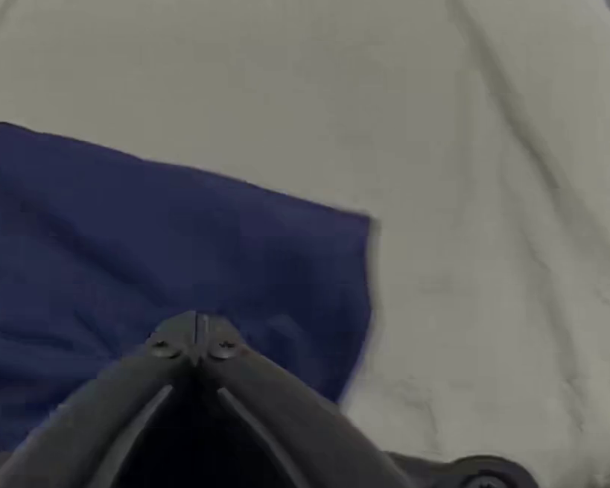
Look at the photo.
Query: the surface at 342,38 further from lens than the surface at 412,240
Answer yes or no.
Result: yes
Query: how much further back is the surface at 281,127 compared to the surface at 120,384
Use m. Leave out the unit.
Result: 0.233
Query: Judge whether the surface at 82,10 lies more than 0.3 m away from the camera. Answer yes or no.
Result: yes
